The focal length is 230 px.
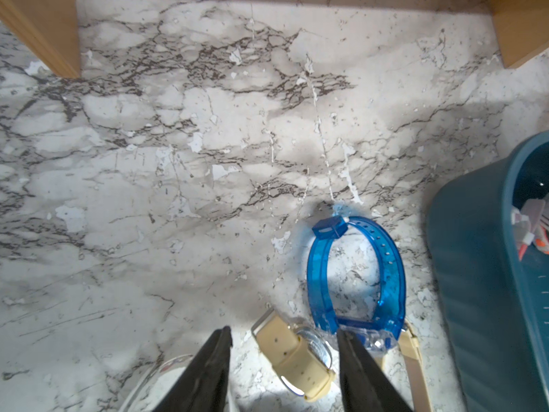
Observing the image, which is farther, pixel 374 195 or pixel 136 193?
pixel 374 195

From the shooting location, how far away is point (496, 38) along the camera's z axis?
0.695 feet

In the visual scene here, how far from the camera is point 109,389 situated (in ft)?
0.425

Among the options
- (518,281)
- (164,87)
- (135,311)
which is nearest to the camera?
(518,281)

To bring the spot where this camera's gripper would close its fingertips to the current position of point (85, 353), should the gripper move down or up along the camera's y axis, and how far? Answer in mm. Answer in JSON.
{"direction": "down", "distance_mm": 24}

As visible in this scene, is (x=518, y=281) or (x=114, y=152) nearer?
(x=518, y=281)

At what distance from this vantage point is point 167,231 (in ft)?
0.478

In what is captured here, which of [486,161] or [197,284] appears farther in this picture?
[486,161]

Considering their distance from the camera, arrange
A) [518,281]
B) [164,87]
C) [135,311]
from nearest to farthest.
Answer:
[518,281], [135,311], [164,87]

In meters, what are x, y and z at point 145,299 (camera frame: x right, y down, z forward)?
(-0.076, 0.052, 0.138)

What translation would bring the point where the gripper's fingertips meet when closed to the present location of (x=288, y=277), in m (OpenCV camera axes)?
(0.006, -0.007, 0.059)

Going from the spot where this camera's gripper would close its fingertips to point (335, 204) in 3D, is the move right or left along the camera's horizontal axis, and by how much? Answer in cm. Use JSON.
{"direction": "right", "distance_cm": 4.1}

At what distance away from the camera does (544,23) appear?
17.9cm

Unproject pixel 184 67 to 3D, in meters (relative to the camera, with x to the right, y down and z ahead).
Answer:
(-0.061, -0.089, 0.162)

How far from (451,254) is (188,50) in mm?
217

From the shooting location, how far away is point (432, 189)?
0.179 m

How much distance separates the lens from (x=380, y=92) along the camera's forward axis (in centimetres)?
18.4

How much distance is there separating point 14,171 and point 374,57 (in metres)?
0.254

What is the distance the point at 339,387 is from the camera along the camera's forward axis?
0.148 m

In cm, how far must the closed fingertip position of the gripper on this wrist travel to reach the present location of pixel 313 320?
6.4

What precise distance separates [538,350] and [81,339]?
23.2cm

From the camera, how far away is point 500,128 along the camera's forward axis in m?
0.198

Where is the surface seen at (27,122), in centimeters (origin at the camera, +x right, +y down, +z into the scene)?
(-14.6, -4.6, 14.2)

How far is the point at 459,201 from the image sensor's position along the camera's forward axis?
14.3 cm

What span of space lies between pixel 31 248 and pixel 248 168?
0.130m

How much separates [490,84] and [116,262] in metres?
0.324

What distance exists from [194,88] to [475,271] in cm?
20.6
